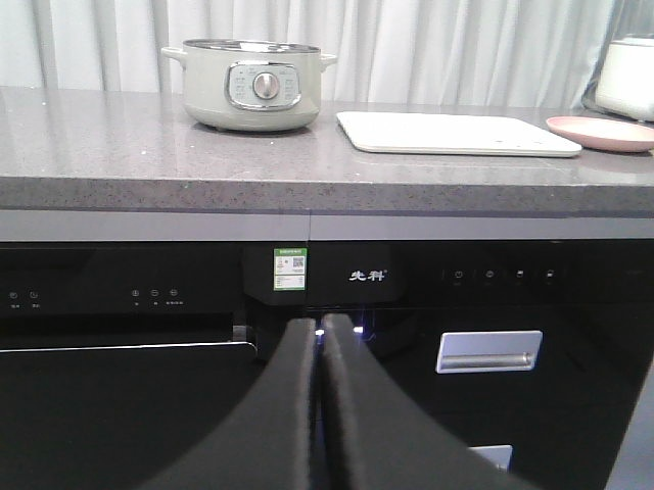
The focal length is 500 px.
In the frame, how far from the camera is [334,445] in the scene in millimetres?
93

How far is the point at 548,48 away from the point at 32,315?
4.080 feet

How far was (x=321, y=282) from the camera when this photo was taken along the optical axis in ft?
2.317

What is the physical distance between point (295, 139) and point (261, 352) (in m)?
0.345

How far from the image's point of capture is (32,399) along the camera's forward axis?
0.701m

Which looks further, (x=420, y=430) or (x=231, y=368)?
(x=231, y=368)

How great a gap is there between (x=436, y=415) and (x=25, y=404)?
2.026 feet

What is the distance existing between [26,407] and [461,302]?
63.6 cm

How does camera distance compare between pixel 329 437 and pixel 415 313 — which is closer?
pixel 329 437

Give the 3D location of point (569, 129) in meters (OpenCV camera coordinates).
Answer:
(0.489, -0.180, 0.978)

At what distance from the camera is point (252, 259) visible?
2.227 ft

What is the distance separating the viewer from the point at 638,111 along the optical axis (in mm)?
1142

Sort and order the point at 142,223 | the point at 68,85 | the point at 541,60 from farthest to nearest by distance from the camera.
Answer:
the point at 541,60, the point at 68,85, the point at 142,223

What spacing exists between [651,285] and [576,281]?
12.6cm

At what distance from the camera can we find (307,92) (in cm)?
83.8

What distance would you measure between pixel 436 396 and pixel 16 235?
2.125 ft

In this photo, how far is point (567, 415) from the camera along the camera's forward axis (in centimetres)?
86.4

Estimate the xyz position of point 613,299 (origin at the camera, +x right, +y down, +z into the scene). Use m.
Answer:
(0.457, 0.119, 0.780)

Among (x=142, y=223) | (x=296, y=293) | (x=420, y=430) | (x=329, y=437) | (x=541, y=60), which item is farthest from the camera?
(x=541, y=60)

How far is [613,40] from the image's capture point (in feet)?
4.040

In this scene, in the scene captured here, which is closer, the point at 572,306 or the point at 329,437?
the point at 329,437

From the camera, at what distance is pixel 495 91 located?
4.166ft

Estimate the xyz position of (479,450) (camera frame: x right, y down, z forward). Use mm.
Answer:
(281, 393, 870)
